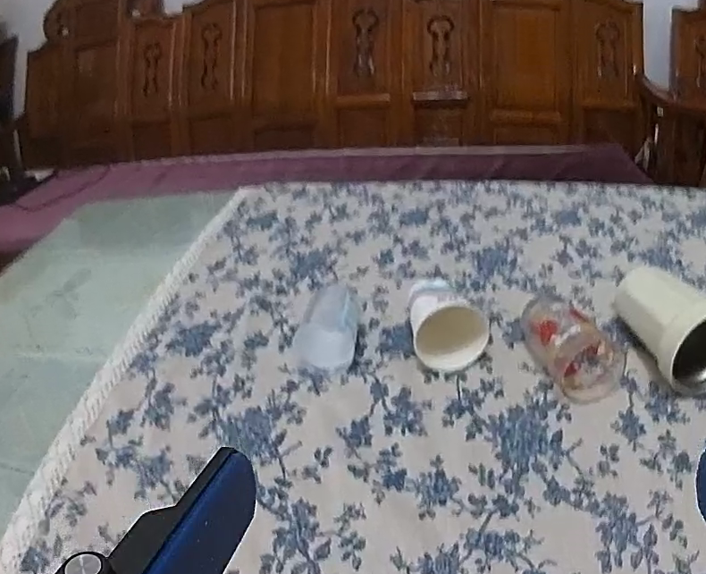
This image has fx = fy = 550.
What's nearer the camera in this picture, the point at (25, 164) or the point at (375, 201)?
point at (375, 201)
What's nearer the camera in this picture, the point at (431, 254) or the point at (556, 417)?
point at (556, 417)
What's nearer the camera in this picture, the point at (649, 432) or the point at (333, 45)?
point at (649, 432)
